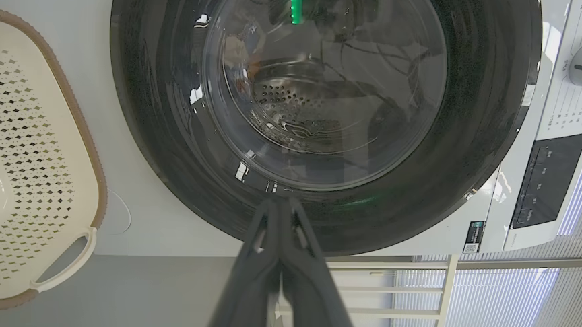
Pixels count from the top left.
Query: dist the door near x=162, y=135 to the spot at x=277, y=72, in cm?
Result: Somewhere around 16.0 cm.
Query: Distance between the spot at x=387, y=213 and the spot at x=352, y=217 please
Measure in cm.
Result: Somewhere around 4.4 cm.
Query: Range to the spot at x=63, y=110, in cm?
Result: 40.3 cm from the camera.
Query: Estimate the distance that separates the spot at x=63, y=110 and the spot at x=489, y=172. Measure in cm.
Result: I get 51.8 cm.
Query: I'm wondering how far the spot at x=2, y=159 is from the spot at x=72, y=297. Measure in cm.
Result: They're about 26.7 cm apart.
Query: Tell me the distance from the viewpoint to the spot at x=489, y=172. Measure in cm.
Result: 37.4 cm from the camera.
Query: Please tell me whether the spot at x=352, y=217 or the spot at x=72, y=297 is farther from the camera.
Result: The spot at x=72, y=297.
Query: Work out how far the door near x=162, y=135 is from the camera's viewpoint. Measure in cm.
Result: Somewhere near 39.0 cm.
